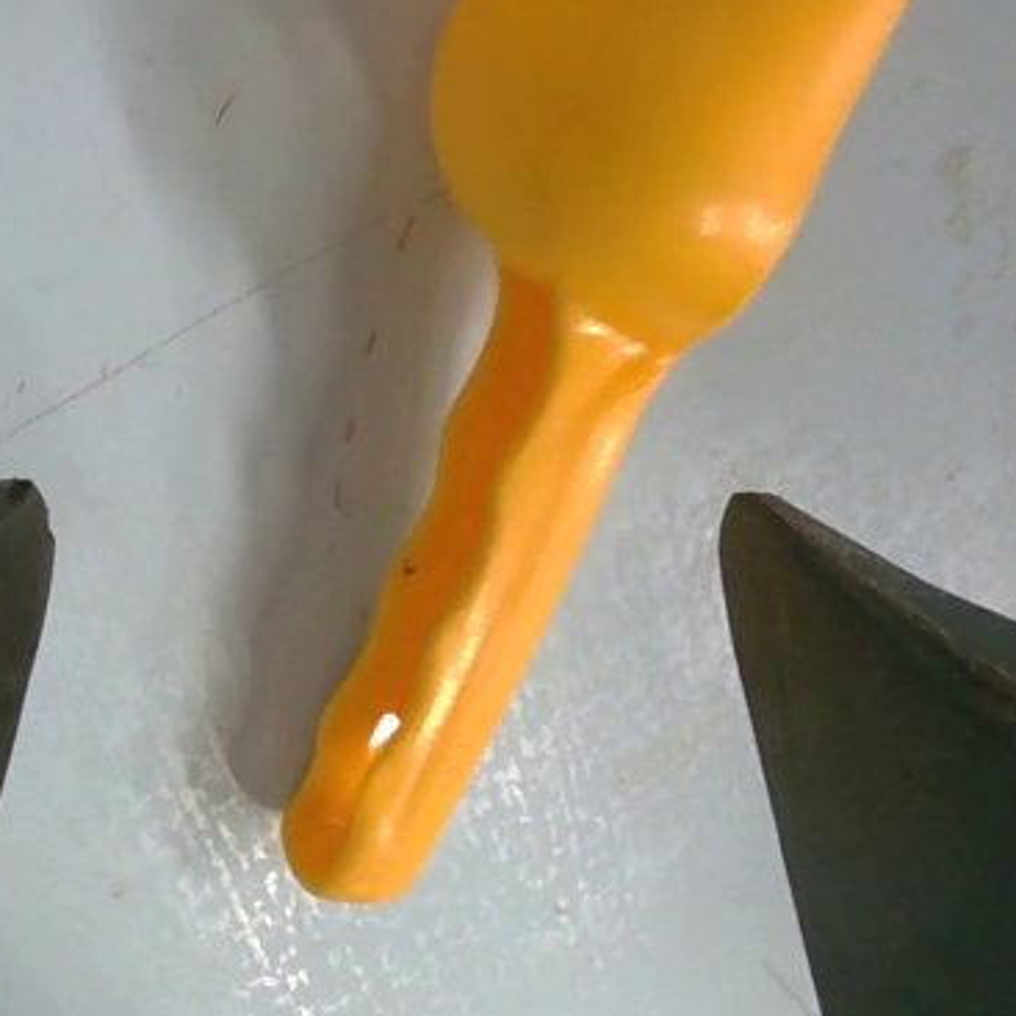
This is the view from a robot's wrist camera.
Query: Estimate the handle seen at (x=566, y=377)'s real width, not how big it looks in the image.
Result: 27 mm
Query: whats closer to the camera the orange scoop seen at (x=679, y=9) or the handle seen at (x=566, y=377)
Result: the orange scoop
